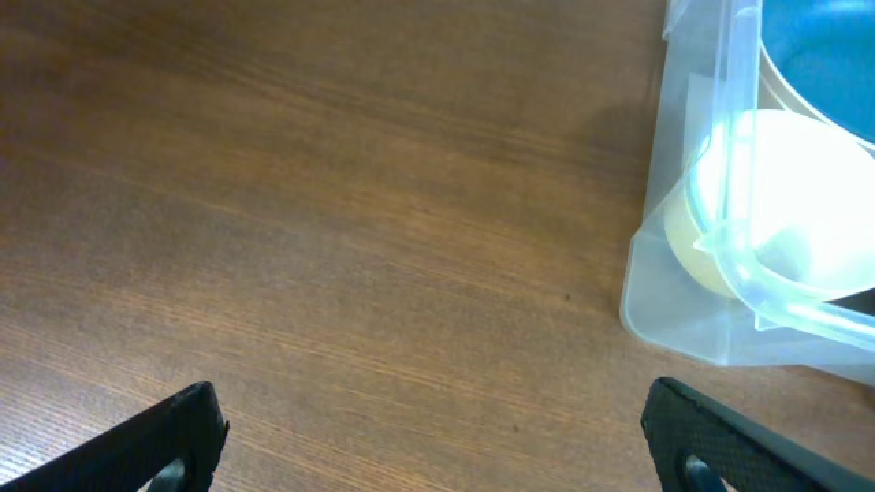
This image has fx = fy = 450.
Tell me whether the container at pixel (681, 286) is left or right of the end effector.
right

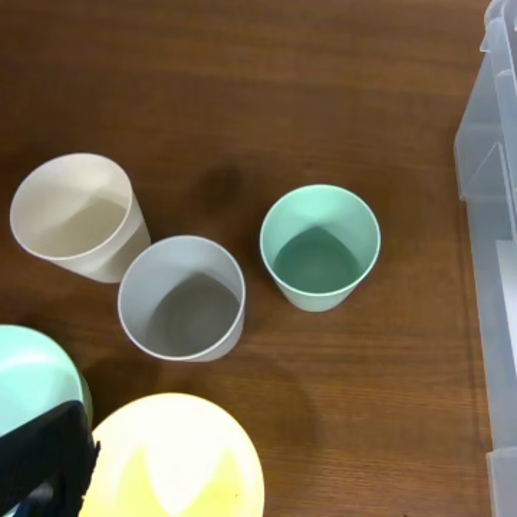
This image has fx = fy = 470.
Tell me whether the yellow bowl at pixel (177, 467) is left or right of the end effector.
left

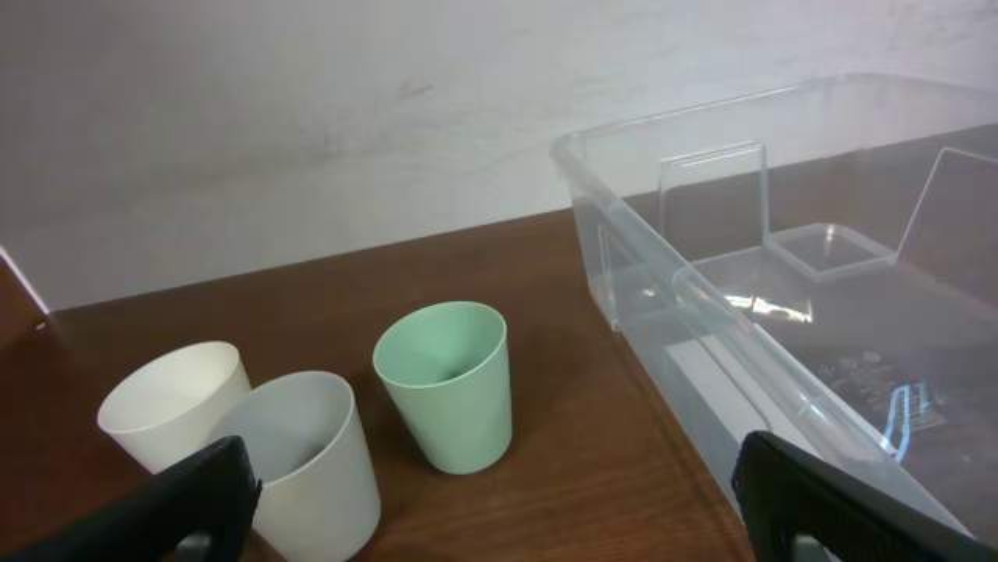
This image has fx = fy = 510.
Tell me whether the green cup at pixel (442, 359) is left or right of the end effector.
left

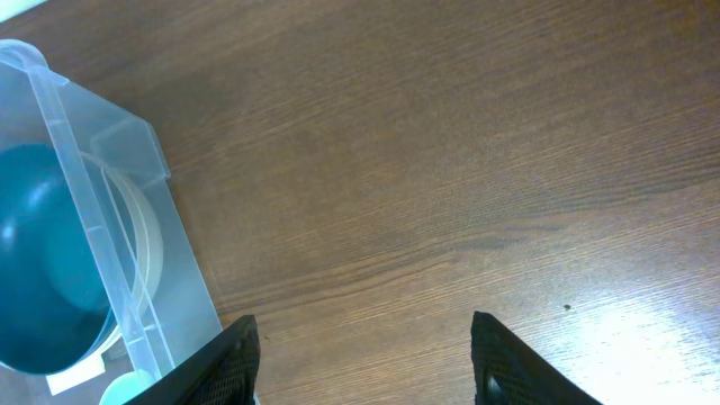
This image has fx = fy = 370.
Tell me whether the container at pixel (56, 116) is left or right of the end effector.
left

